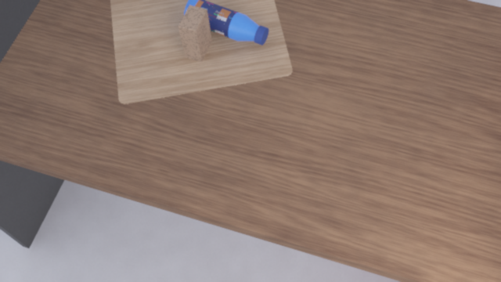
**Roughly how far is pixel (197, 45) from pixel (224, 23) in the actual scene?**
About 6.4 cm

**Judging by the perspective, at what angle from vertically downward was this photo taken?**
About 28°

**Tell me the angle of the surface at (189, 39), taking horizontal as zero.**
About 90°

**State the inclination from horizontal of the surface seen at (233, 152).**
About 0°

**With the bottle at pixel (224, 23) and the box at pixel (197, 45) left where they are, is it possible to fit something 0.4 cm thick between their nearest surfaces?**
Yes

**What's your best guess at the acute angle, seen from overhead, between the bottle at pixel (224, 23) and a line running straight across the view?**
About 26°

